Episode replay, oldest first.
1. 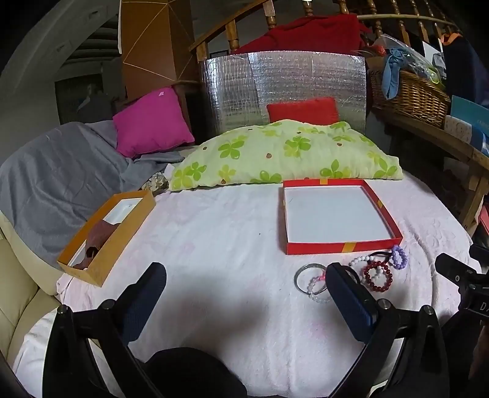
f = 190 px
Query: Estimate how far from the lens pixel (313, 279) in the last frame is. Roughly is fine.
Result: That's 30 centimeters.
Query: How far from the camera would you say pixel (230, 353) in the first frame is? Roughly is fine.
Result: Looks like 22 centimeters.
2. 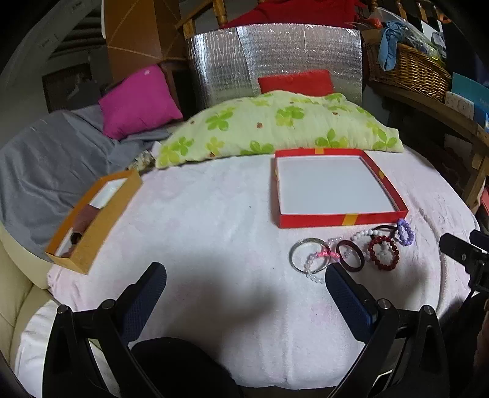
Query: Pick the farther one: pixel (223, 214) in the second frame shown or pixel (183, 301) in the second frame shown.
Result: Pixel (223, 214) in the second frame shown is deeper.
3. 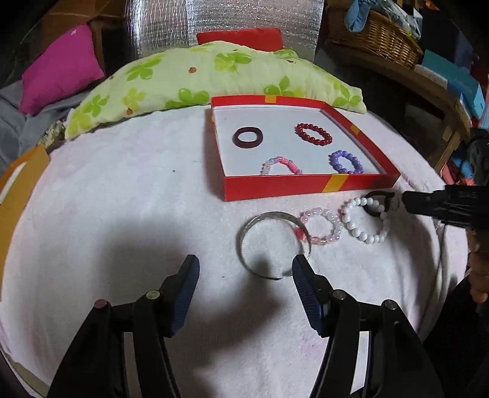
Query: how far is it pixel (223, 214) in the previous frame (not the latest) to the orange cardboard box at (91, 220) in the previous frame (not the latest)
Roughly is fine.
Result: Roughly 34 centimeters in a straight line.
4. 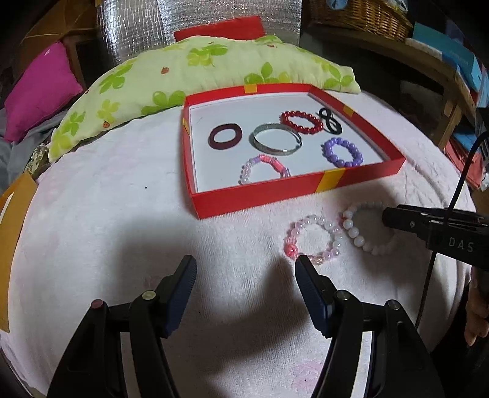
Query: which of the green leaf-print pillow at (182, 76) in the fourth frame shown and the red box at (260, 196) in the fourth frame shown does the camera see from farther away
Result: It would be the green leaf-print pillow.
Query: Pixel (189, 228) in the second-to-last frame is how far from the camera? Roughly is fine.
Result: Roughly 17 centimeters.
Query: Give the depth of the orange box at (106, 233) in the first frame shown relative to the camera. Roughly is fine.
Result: Approximately 41 centimeters.
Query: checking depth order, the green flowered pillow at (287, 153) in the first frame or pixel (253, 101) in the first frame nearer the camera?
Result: The closer one is the green flowered pillow at (287, 153) in the first frame.
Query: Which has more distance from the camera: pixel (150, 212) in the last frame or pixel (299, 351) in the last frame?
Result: I think pixel (150, 212) in the last frame.
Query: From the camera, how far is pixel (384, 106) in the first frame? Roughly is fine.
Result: It's roughly 62 centimeters from the lens.
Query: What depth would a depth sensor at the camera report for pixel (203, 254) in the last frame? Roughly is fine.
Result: The camera is 14 centimeters from pixel (203, 254) in the last frame.
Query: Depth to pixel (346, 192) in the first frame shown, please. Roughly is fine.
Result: I'd say 49 centimeters.
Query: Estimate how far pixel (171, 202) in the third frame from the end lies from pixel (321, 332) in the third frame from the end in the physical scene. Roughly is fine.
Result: The distance is about 41 centimeters.
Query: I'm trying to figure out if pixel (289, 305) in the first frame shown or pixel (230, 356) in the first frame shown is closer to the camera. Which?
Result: That's pixel (230, 356) in the first frame shown.
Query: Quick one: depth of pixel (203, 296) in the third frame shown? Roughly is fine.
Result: Its depth is about 13 centimeters.
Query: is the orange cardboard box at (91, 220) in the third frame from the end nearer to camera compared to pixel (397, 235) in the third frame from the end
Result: no
